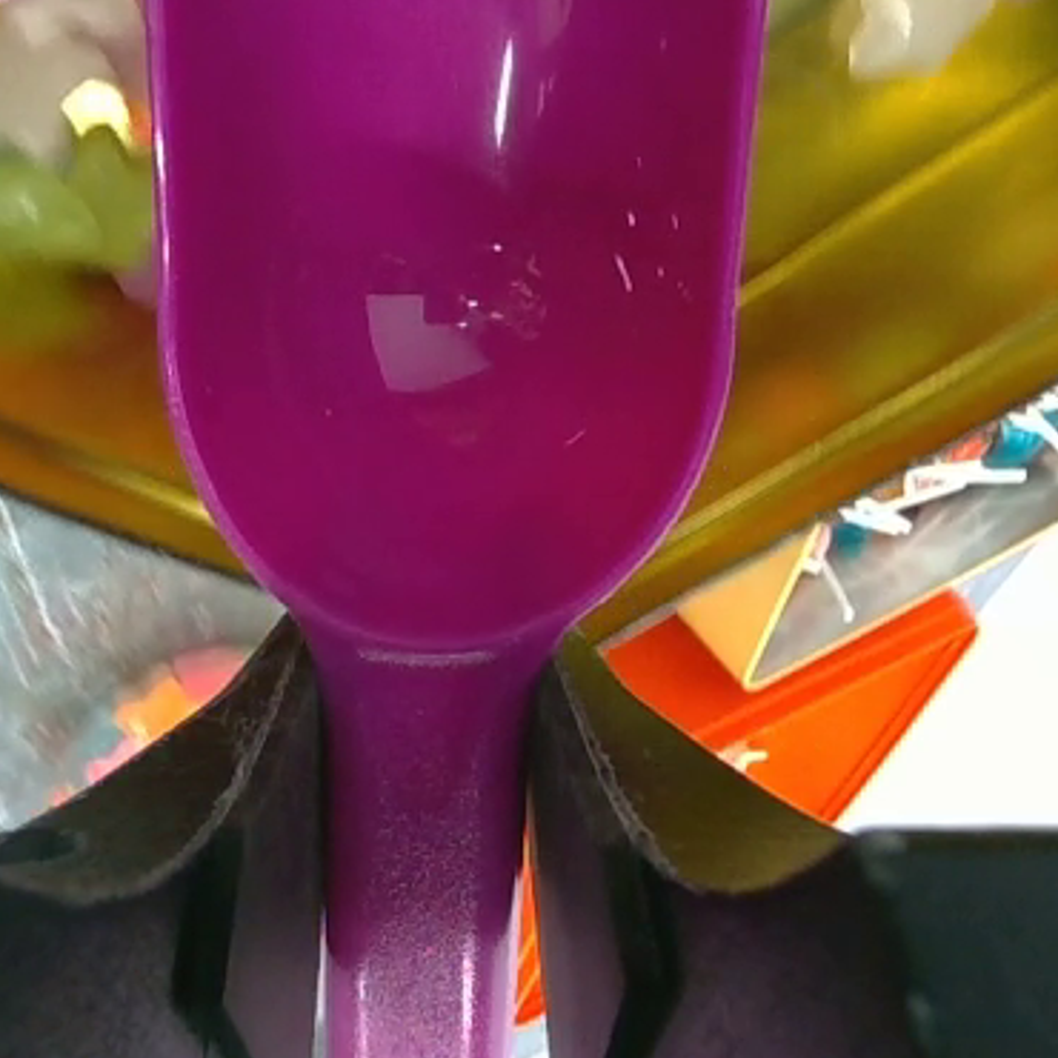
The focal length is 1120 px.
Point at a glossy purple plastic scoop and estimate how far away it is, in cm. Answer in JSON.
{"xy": [453, 110], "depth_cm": 10.7}
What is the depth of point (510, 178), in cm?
10.9
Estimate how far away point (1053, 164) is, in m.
0.17
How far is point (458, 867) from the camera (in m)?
0.12
